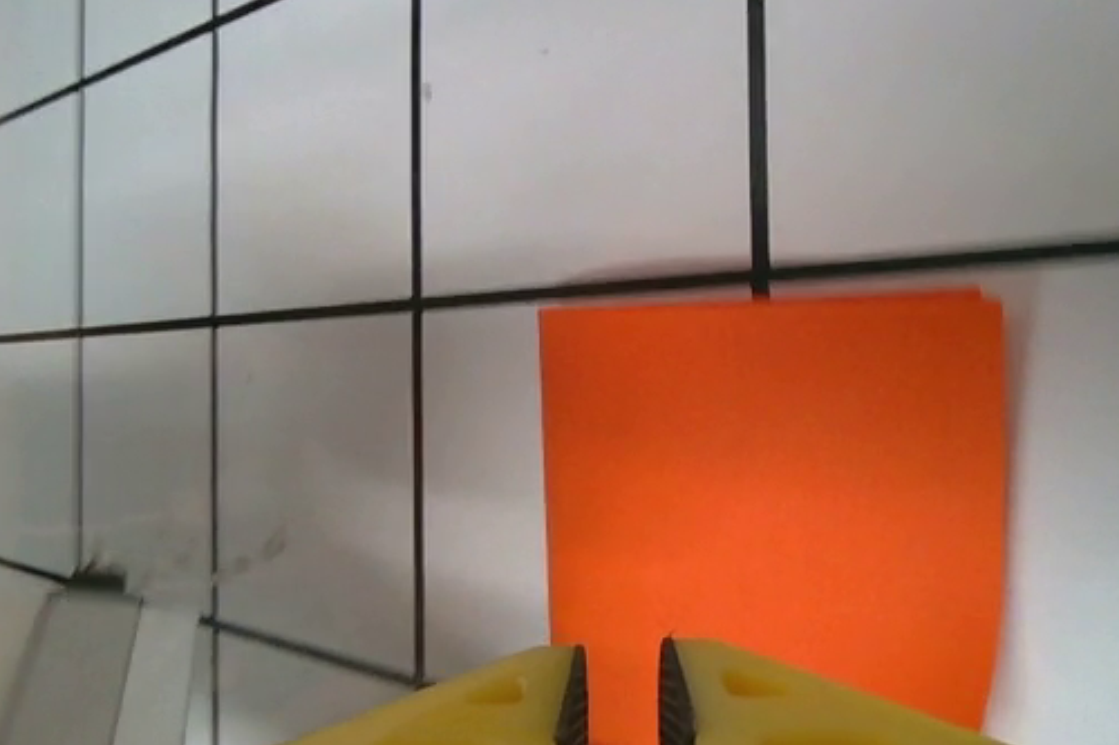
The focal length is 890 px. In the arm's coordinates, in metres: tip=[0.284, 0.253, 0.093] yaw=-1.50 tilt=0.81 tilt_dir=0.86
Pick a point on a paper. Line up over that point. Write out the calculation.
Paper: pixel (775, 486)
Spot straight below the gripper: (900, 573)
Error right in the picture: about -0.023 m
Error up in the picture: about 0.015 m
Picture right, in the arm's axes = (cos(yaw), sin(yaw)) = (cos(-1.50), sin(-1.50)) = (0.071, -0.997)
Picture up, in the arm's axes = (-sin(yaw), cos(yaw)) = (0.997, 0.071)
Move = error right * picture right + error up * picture up = -0.023 * (0.071, -0.997) + 0.015 * (0.997, 0.071) = (0.013, 0.024) m
Target = tip + move = (0.284, 0.253) + (0.013, 0.024) = (0.297, 0.277) m
Distance to move = sqrt(0.013^2 + 0.024^2) = 0.027 m
Lined up before moving (within 0.02 m)? 0.027 >= 0.02, so no
